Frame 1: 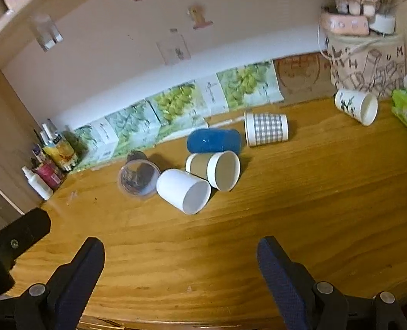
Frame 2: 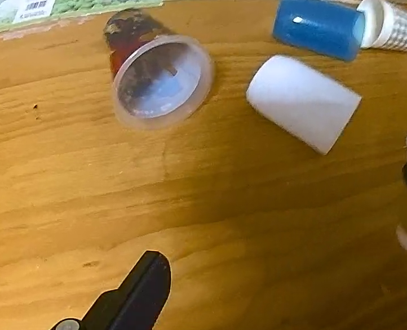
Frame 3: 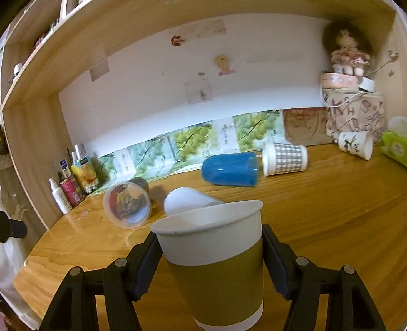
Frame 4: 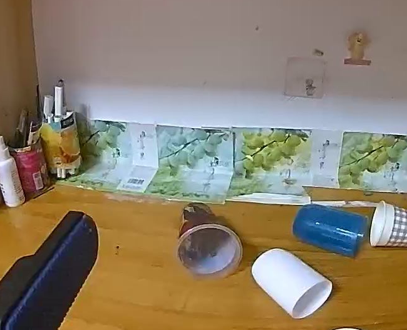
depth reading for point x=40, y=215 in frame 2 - 0.26 metres
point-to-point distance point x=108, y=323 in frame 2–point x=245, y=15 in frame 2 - 0.40 metres
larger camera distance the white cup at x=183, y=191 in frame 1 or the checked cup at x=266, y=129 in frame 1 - the checked cup
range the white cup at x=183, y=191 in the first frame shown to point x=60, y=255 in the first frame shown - 0.30 metres
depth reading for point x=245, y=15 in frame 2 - 0.40 metres
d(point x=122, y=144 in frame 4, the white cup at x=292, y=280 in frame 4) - 0.47 metres
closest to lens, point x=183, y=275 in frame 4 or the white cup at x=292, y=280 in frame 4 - the white cup at x=292, y=280 in frame 4
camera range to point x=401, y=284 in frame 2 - 0.24 metres
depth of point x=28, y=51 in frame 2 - 0.35 metres
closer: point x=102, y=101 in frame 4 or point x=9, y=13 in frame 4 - point x=9, y=13 in frame 4
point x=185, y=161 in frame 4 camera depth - 0.77 metres
